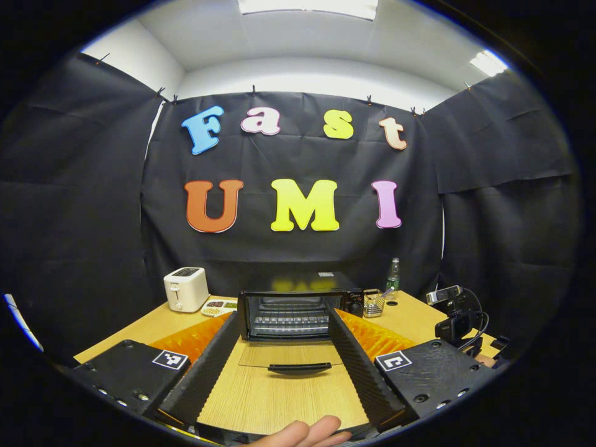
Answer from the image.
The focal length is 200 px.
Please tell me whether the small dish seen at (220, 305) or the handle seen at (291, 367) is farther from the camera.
small dish

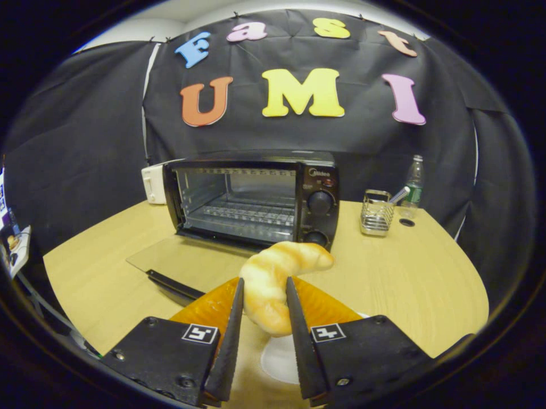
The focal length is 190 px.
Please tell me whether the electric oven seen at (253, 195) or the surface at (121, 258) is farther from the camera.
electric oven seen at (253, 195)

